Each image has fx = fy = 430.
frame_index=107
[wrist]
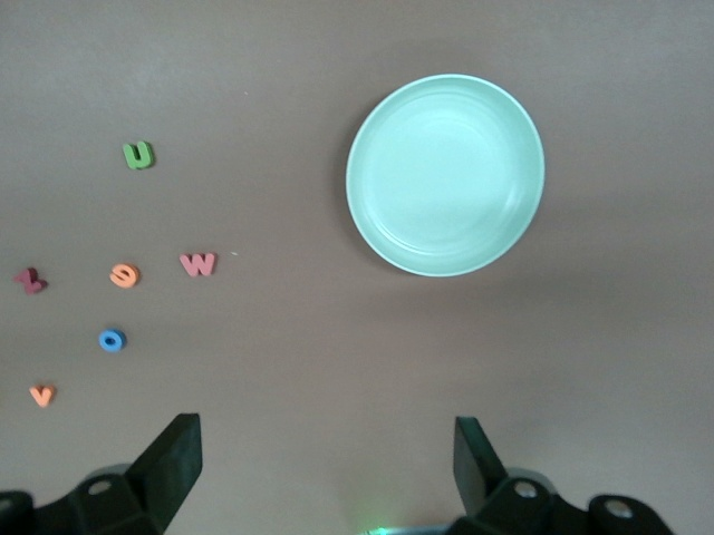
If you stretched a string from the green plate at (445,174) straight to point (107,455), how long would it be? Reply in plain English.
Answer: That's roughly 0.535 metres.
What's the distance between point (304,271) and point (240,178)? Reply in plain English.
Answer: Straight line: 0.119 metres.
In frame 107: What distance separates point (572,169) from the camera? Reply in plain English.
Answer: 0.459 metres or so.
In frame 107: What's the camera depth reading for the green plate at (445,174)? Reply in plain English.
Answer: 0.448 metres from the camera.
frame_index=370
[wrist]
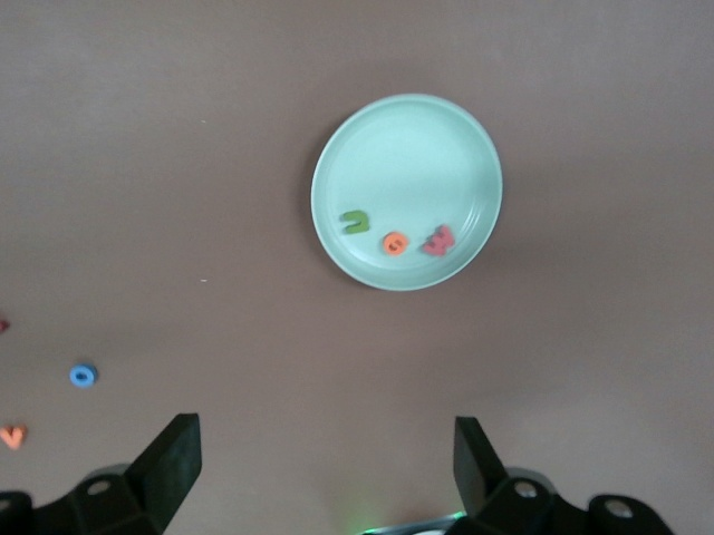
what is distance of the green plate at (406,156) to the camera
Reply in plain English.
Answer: It's 0.446 metres away.
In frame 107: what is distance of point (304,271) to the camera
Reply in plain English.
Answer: The camera is 0.478 metres from point (304,271).
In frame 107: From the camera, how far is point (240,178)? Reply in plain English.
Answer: That's 0.444 metres.
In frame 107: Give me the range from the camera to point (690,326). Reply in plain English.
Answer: Close to 0.525 metres.
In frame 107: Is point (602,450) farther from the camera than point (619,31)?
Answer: Yes
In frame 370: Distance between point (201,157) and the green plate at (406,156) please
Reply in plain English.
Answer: Best guess: 0.206 metres.
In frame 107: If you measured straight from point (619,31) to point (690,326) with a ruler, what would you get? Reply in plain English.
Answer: About 0.355 metres apart.
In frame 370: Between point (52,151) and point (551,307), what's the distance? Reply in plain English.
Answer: Approximately 0.569 metres.
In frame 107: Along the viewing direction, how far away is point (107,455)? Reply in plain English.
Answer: Somewhere near 0.540 metres.
